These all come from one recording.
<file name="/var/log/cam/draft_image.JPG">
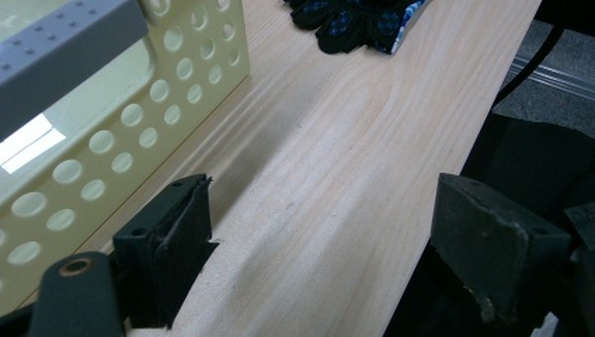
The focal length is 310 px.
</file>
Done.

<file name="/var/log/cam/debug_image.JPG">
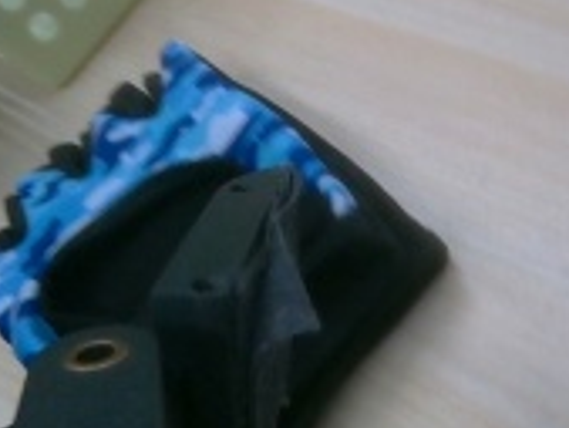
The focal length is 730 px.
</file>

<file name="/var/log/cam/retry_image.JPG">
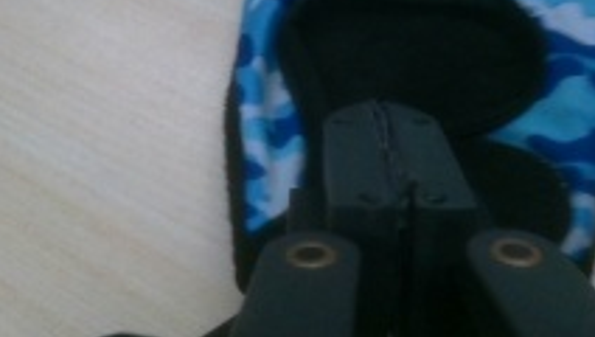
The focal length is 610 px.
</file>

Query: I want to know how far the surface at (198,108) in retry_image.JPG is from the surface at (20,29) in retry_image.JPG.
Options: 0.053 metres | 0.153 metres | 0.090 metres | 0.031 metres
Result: 0.053 metres
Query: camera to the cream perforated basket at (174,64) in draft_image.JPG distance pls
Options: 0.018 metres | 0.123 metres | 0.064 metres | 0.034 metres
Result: 0.123 metres
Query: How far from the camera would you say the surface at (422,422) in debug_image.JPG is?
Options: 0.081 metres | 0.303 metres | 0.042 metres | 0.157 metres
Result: 0.157 metres
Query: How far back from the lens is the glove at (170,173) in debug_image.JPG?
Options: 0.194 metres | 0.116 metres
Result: 0.194 metres
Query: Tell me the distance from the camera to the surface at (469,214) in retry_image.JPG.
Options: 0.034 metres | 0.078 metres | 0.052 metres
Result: 0.078 metres
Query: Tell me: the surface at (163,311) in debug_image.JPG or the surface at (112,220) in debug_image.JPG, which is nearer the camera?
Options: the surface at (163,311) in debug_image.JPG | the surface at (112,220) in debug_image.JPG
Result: the surface at (163,311) in debug_image.JPG
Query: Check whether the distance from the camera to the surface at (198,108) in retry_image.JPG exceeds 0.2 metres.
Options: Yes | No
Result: No
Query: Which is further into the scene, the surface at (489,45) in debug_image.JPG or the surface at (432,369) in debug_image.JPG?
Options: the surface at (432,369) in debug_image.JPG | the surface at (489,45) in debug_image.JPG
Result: the surface at (489,45) in debug_image.JPG
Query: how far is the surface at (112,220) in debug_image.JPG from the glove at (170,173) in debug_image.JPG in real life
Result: 0.018 metres
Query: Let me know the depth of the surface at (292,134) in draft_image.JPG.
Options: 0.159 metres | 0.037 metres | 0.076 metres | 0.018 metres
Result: 0.159 metres
